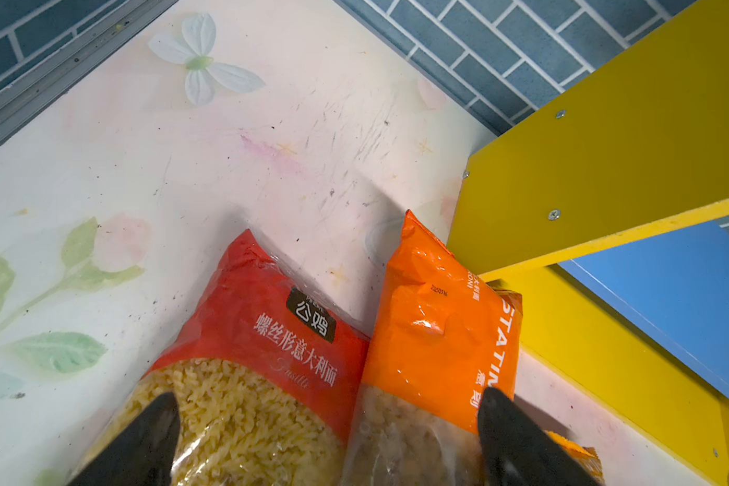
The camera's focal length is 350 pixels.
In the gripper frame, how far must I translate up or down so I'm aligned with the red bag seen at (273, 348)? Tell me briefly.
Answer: The gripper should go 11.2 cm down.
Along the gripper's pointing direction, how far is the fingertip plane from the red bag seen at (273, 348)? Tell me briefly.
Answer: 11.9 cm along the approach axis.
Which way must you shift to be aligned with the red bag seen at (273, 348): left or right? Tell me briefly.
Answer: I'm going with left.
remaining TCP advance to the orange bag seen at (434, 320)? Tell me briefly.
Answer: About 15.8 cm, forward only.
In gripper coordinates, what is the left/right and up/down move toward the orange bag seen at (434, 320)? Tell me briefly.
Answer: Shift 9.3 cm to the right and 12.6 cm down.
